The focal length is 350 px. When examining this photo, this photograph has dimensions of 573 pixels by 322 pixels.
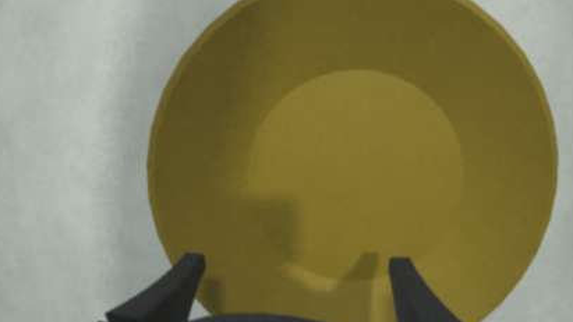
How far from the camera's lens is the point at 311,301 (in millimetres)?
136

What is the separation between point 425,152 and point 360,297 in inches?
2.55

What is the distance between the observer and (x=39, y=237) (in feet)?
0.53

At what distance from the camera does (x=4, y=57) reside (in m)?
0.14

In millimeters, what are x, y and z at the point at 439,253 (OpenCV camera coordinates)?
(61, 38, 130)

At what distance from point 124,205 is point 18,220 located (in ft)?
0.27

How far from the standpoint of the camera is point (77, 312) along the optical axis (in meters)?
0.17

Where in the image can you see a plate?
(353,151)

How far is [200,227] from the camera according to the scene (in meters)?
0.13

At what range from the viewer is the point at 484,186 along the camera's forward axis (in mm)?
120

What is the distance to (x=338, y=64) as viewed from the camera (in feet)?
0.40

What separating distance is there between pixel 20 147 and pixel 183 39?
110mm

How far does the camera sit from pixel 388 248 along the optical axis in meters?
0.13

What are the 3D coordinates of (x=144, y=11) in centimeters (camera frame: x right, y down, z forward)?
(-6.0, -6.1, 13.0)
